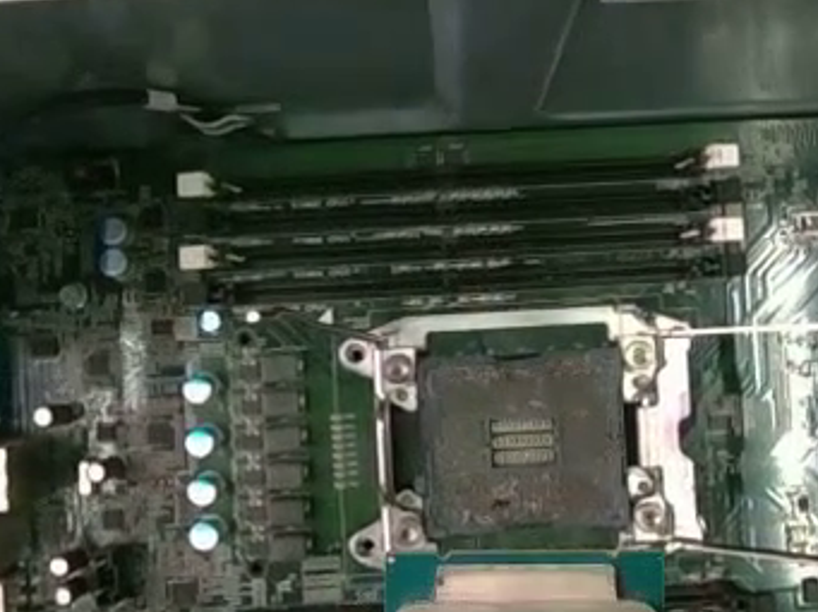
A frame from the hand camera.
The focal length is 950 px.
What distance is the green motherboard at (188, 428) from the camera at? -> 27.5 centimeters.
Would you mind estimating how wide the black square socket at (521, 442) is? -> 5.7 centimeters.
